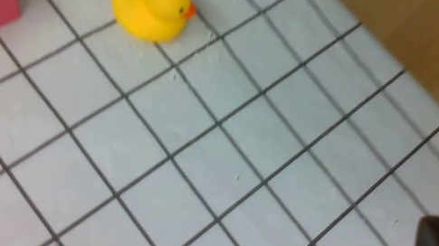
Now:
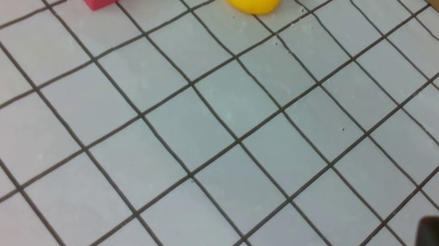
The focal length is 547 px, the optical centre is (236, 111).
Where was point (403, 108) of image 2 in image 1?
[310, 150]
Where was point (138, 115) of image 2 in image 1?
[3, 169]
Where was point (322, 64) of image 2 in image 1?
[226, 100]
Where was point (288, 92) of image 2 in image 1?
[181, 135]
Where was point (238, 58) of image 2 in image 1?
[128, 96]
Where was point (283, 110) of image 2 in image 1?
[172, 157]
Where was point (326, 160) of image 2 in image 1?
[213, 214]
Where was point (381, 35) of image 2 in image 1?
[298, 63]
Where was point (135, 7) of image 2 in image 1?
[14, 37]
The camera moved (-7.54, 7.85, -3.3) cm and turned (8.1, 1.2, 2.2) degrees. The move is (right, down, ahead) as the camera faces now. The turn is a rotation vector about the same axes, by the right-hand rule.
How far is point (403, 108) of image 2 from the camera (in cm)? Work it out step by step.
Match in image 1: (310, 150)
Lens distortion: small
With the camera's turn undone = (310, 150) rotated by (-8.1, -1.2, -2.2) degrees = (303, 226)
Disparity in y = 226 − 108 = 118 px
Pixels from centre = 226 − 111 = 115 px
Depth = (focal length × move down − pixels from centre × move ahead) / disparity = (547 × 7.85 − 115 × (-3.3)) / 118 = (4293.95 − (-379.5)) / 118 = 4673.45 / 118 = 39.6 cm
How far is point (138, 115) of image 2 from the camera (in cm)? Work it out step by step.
Match in image 1: (3, 169)
Lens distortion: small
With the camera's turn undone = (3, 169) rotated by (-8.1, -1.2, -2.2) degrees = (-13, 259)
Disparity in x = -13 − 138 = -151 px
Pixels from centre = -13 − 236 = -249 px
Depth = (focal length × move right − pixels from centre × move ahead) / disparity = (547 × (-7.54) − (-249) × (-3.3)) / (-151) = (-4124.38 − 821.7) / (-151) = -4946.08 / (-151) = 32.8 cm
